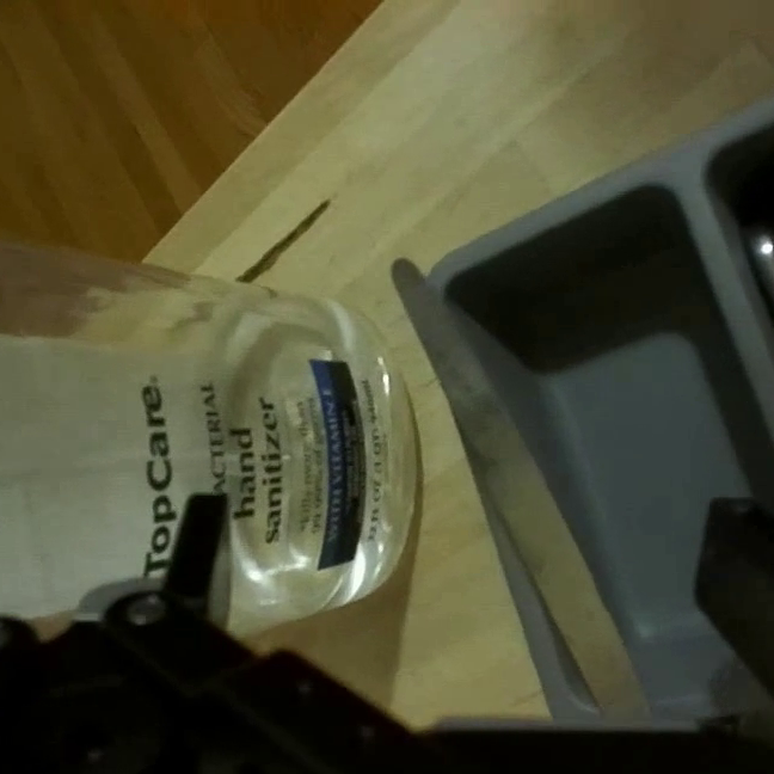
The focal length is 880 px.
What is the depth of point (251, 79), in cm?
143.0
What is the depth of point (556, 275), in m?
0.227
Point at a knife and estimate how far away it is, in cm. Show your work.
Position in the image: (504, 467)
Edges: (491, 504), (543, 477)
Size in the image = sqrt((543 - 491)**2 + (504 - 477)**2) = 59 px
Actual size ~ 1.4 cm
Depth = focal length * actual size / size in the image = 880 * 1.4 / 59 = 20.9 cm
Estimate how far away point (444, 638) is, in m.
0.273
